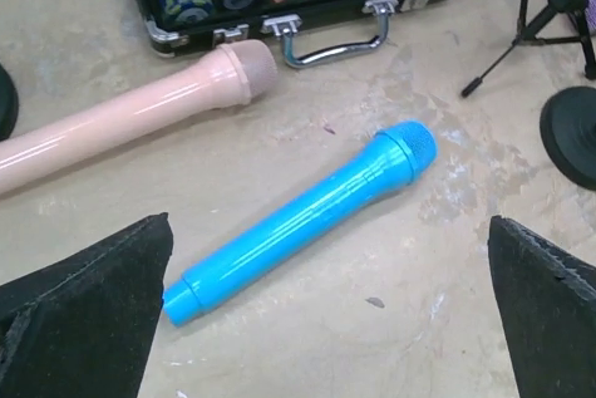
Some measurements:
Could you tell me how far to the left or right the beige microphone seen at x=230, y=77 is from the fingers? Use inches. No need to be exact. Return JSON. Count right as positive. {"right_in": -3}
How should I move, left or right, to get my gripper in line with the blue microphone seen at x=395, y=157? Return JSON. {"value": "right"}
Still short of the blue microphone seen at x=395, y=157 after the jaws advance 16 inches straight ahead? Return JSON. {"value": false}
